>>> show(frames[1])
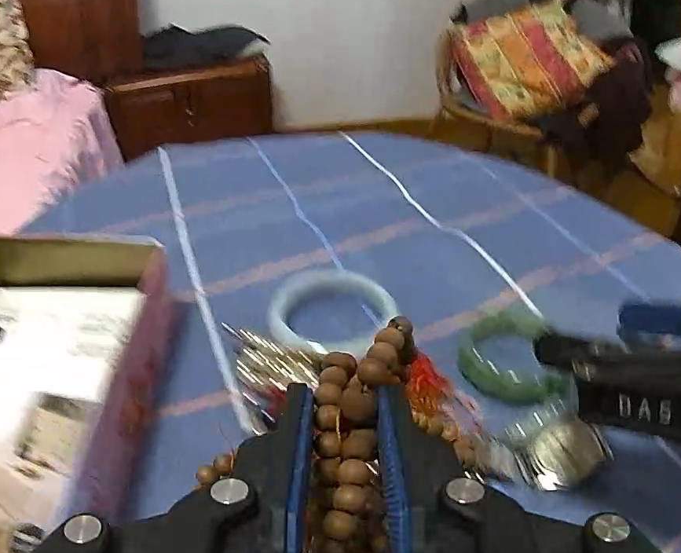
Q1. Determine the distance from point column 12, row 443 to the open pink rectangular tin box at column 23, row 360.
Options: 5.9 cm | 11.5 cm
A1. 5.9 cm

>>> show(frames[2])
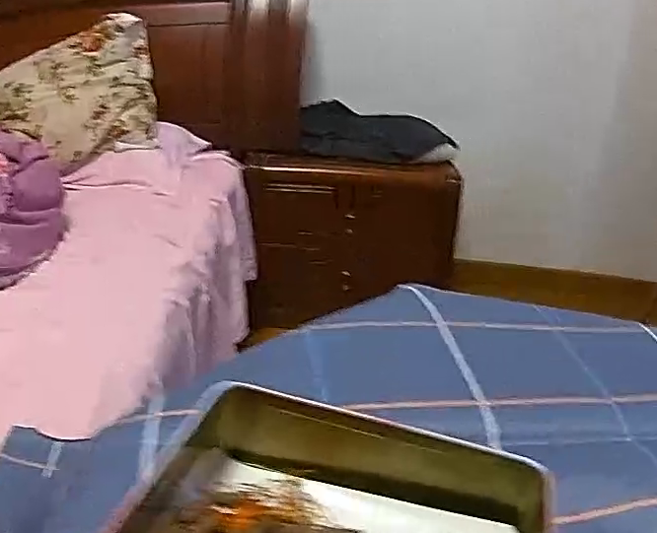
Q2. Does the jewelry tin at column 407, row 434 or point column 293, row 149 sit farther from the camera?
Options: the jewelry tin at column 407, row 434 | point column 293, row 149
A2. point column 293, row 149

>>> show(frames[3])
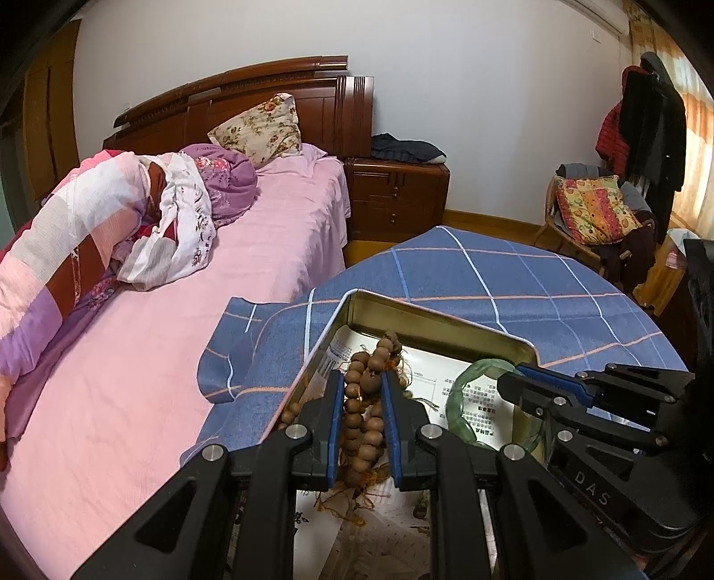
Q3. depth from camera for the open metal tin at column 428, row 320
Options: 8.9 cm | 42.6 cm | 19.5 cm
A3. 19.5 cm

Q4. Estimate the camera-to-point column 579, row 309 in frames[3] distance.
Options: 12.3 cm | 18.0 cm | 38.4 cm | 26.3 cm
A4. 26.3 cm

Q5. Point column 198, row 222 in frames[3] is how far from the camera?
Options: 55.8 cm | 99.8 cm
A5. 55.8 cm

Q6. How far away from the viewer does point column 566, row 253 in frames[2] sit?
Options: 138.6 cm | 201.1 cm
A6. 201.1 cm

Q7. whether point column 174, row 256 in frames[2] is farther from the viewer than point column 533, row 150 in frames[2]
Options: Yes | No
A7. No

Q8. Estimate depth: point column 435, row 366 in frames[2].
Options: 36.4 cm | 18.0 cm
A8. 36.4 cm

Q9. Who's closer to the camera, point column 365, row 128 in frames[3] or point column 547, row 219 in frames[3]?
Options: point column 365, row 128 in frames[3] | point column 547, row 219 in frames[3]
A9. point column 547, row 219 in frames[3]

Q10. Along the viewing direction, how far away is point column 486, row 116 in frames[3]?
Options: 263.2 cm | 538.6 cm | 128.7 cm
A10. 128.7 cm

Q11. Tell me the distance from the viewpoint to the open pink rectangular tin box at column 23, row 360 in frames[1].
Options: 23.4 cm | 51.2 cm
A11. 23.4 cm

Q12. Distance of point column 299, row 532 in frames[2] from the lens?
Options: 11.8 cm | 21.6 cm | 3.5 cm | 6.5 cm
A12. 21.6 cm

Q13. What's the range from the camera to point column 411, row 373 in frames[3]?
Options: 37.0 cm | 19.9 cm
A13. 19.9 cm

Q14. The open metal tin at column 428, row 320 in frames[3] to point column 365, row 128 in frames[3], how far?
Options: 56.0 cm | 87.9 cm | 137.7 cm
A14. 137.7 cm

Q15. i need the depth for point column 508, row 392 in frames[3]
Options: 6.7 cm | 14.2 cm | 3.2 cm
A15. 14.2 cm

